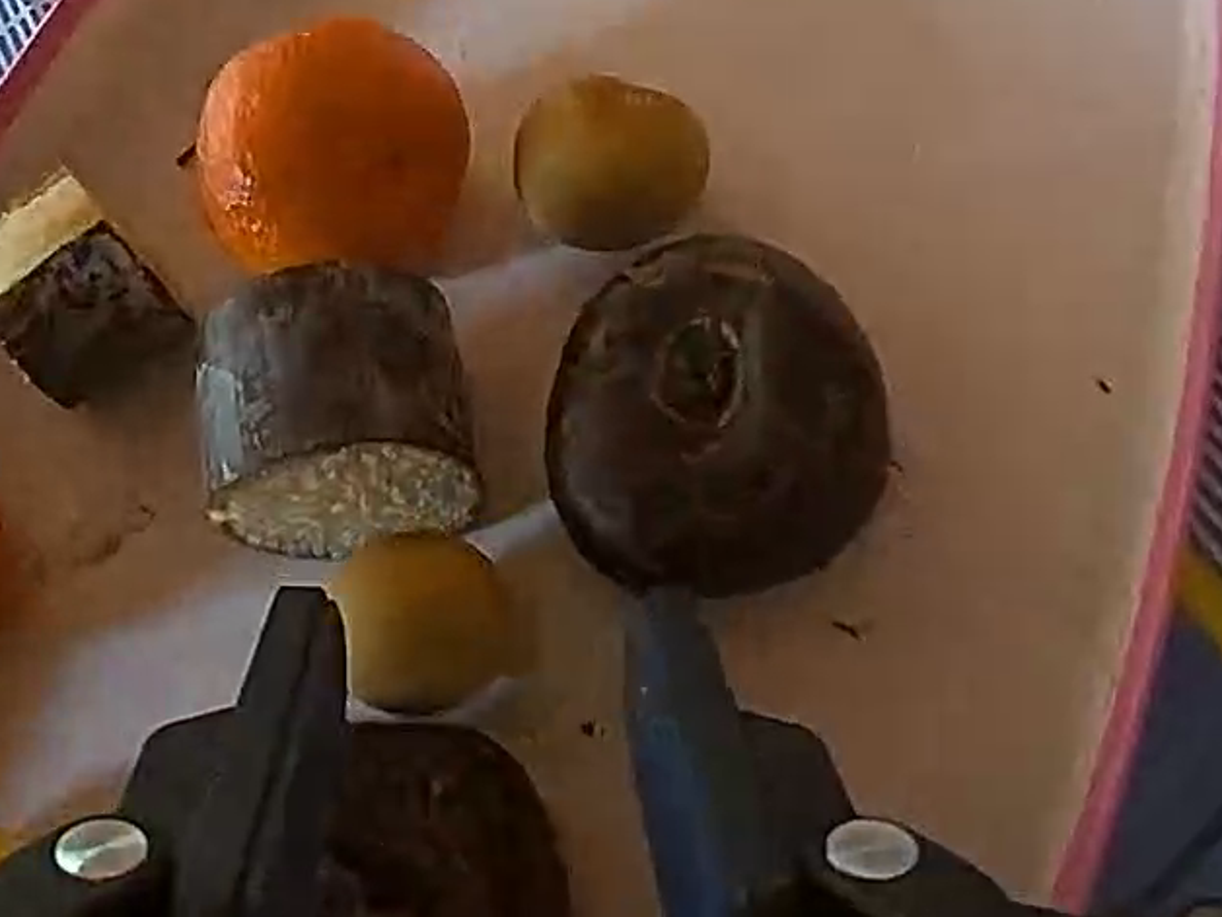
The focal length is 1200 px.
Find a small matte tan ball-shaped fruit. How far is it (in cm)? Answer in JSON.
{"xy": [610, 160], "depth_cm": 16.4}
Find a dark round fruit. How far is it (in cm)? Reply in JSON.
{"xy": [718, 398], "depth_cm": 13.9}
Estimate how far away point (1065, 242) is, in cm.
16.2
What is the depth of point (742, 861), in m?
0.077
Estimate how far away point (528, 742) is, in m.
0.148
